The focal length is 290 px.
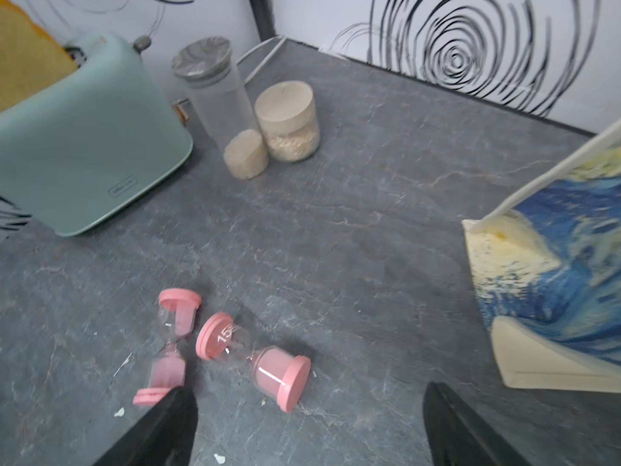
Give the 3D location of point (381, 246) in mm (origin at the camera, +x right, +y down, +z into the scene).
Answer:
(81, 15, 329)

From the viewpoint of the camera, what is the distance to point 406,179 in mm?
371

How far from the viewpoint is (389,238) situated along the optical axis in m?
0.333

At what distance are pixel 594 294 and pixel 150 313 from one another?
1.366 feet

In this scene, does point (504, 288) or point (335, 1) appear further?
point (335, 1)

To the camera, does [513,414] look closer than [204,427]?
Yes

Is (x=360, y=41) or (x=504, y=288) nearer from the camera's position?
(x=504, y=288)

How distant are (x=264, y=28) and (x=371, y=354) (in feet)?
2.262

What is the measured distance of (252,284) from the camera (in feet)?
1.096

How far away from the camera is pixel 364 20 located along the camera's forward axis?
1.690 ft

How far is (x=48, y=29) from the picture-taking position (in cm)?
43.3

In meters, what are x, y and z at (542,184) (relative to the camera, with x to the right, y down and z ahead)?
(0.148, -0.029, 0.184)

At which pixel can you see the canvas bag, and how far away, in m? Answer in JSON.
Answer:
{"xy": [616, 267], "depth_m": 0.180}

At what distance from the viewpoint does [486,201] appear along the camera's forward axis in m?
0.334

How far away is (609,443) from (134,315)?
455mm

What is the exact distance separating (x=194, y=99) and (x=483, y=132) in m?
0.371

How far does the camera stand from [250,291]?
0.330 metres

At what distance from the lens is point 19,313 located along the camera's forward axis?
0.371 meters
